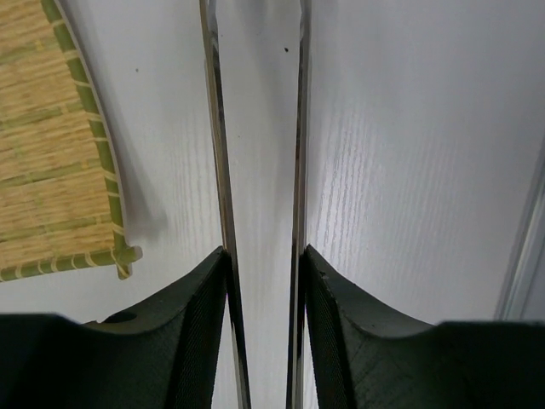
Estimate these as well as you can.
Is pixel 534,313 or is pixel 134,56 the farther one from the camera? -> Farther: pixel 534,313
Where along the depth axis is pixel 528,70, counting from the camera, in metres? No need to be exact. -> About 0.18 metres from the camera.
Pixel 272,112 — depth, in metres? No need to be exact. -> Around 0.20 metres.
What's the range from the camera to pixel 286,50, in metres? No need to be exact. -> About 0.18 metres.
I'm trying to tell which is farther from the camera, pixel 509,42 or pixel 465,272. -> Pixel 465,272, it's more distant.
